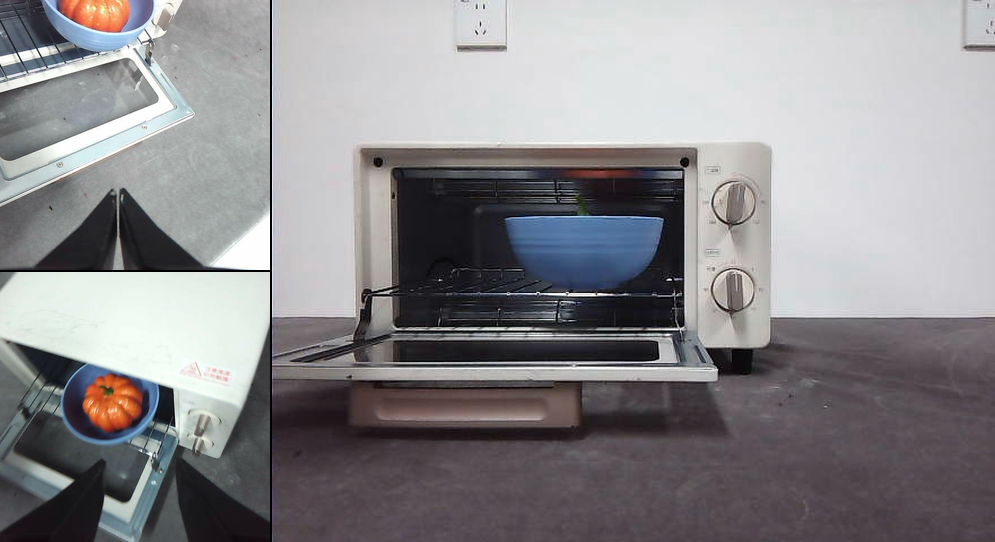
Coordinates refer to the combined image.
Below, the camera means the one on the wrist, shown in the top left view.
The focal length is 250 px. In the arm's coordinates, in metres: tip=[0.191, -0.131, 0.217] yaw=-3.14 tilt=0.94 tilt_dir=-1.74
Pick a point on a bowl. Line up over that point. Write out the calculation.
Bowl: at (103, 36)
Going straight down, the gripper lands at: (81, 253)
Error right in the image ≈ -0.004 m
Error up in the image ≈ 0.196 m
Image right, in the arm's axes = (cos(yaw), sin(yaw)) = (cos(-3.14), sin(-3.14)) = (-1.000, -0.002)
Image up, in the arm's axes = (-sin(yaw), cos(yaw)) = (0.002, -1.000)
Move = error right × image right + error up × image up = -0.004 × (-1.000, -0.002) + 0.196 × (0.002, -1.000) = (0.004, -0.196) m
Target = tip + move = (0.191, -0.131) + (0.004, -0.196) = (0.195, -0.327) m
Length of the move = √(0.004² + (-0.196)²) = 0.196 m
Lined up to begin with (within 0.02 m)? 0.196 ≥ 0.02, so no
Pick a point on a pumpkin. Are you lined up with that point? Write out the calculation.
Pumpkin: at (95, 12)
Going straight down, the gripper lands at: (81, 253)
Error right in the image ≈ -0.014 m, ignoring height (the point only appears right of the landing spot because of the viewpoint)
Error up in the image ≈ 0.233 m
Image right, in the arm's axes = (cos(yaw), sin(yaw)) = (cos(-3.14), sin(-3.14)) = (-1.000, -0.002)
Image up, in the arm's axes = (-sin(yaw), cos(yaw)) = (0.002, -1.000)
Move = error right × image right + error up × image up = -0.014 × (-1.000, -0.002) + 0.233 × (0.002, -1.000) = (0.014, -0.233) m
Target = tip + move = (0.191, -0.131) + (0.014, -0.233) = (0.205, -0.364) m
Length of the move = √(0.014² + (-0.233)²) = 0.233 m
Lined up (within 0.02 m)? 0.233 ≥ 0.02, so no
